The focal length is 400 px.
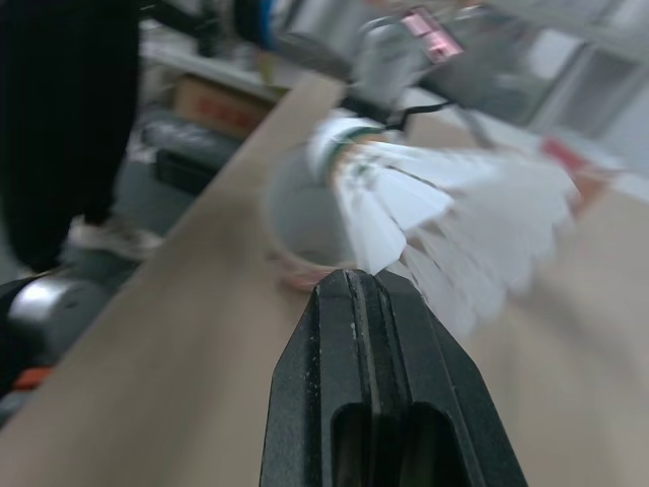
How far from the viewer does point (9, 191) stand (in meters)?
0.81

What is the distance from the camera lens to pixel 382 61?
0.29 metres

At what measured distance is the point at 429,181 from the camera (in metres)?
0.13

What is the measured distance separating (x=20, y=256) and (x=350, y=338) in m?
1.12

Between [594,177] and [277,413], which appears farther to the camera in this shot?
[594,177]

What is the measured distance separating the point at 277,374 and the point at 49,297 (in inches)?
15.56

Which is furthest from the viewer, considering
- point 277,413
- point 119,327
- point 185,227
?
point 185,227

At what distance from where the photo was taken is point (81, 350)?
245mm

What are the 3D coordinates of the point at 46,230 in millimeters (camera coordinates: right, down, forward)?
(-654, -30, 913)

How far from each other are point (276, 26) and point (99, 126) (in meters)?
0.75

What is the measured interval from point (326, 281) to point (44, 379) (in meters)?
0.23

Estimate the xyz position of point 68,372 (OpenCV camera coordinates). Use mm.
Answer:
(-154, 77, 233)

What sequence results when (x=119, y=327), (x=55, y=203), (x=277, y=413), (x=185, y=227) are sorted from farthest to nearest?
(x=55, y=203), (x=185, y=227), (x=119, y=327), (x=277, y=413)

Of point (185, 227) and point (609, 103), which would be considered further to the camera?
point (609, 103)

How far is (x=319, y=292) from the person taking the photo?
7.6cm

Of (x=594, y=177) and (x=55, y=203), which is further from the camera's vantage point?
(x=55, y=203)

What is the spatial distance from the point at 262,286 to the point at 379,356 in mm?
256

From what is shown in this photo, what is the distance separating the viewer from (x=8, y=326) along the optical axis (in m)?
0.35

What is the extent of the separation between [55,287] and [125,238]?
859 mm

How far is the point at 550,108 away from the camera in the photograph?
0.93 meters

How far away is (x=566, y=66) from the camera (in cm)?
87.7

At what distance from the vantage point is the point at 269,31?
0.33 meters

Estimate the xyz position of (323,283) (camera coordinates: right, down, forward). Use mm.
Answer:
(0, 8, 79)
